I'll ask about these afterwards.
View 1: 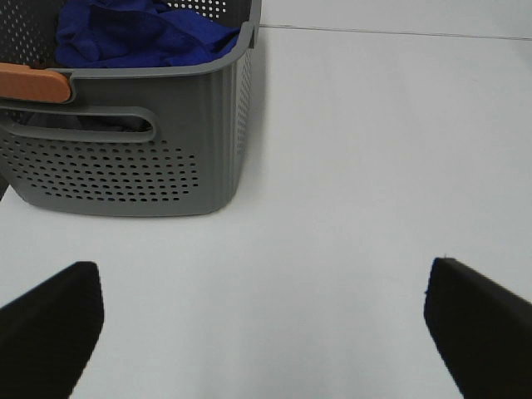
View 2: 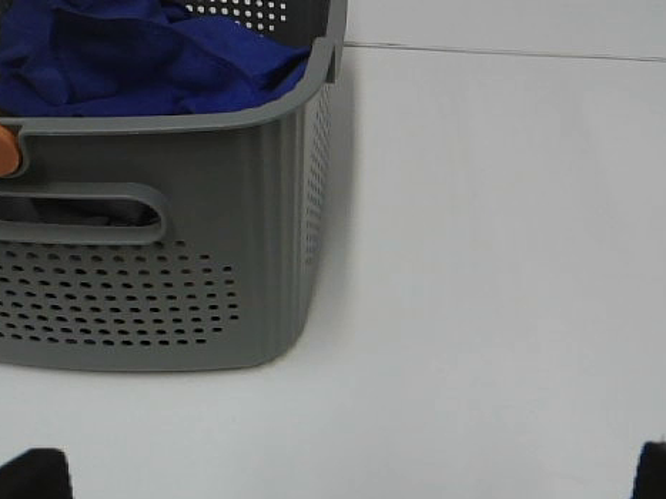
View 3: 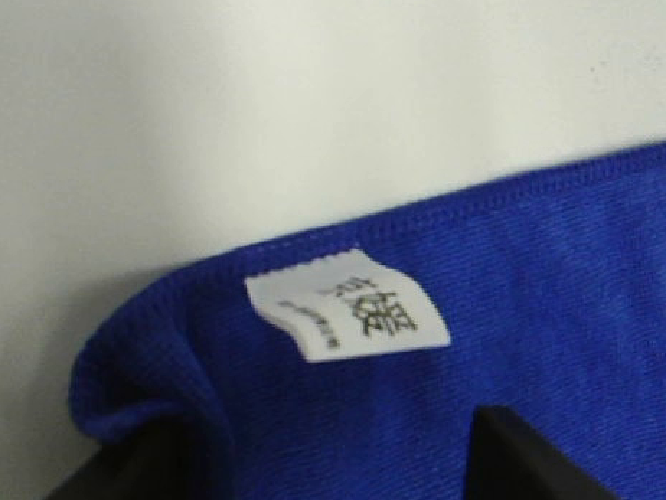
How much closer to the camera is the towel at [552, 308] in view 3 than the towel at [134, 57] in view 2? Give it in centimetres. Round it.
31 centimeters.

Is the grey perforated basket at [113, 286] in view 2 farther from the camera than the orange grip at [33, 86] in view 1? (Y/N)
Y.

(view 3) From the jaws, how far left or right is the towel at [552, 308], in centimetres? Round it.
Right 5 centimeters.

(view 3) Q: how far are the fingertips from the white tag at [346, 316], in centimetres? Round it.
Roughly 3 centimeters.

